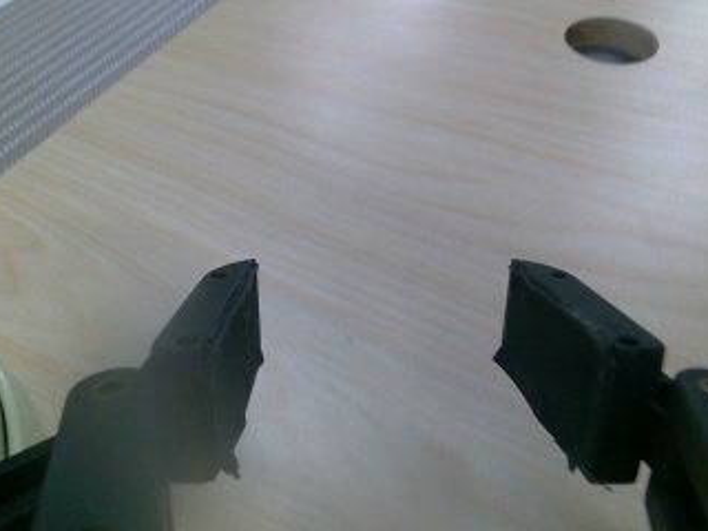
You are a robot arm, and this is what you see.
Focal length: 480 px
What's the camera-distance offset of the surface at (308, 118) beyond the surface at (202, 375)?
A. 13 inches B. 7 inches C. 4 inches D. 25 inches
B
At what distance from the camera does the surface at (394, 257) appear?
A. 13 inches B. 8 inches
B
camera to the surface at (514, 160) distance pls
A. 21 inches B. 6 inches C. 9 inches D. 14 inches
C
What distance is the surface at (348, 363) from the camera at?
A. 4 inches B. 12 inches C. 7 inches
C
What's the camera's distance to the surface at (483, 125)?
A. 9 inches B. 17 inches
A
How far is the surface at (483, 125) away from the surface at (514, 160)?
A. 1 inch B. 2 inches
A
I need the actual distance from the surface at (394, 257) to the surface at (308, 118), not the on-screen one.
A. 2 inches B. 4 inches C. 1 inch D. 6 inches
B
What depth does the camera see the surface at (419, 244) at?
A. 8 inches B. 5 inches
A
